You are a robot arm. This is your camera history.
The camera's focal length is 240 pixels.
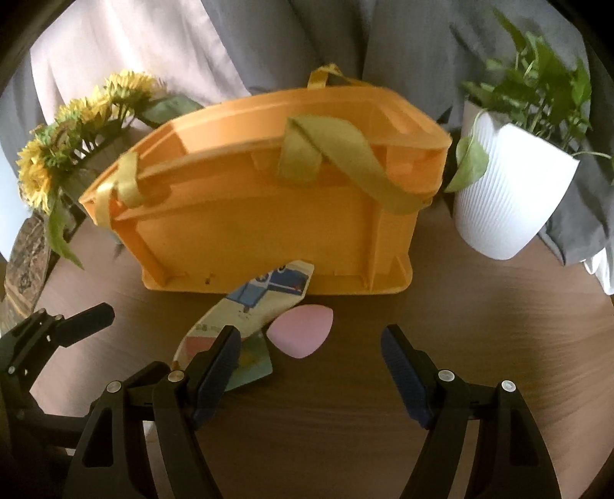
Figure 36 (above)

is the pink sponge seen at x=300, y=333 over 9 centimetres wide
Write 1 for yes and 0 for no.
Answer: 0
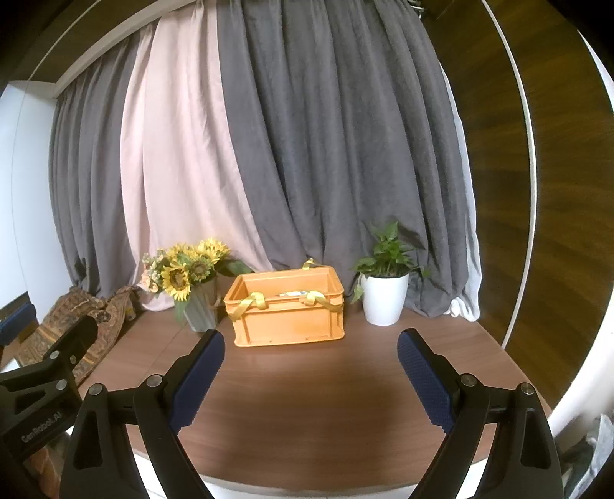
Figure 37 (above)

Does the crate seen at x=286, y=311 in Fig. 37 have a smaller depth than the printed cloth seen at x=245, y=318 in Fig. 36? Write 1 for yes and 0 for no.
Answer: 0
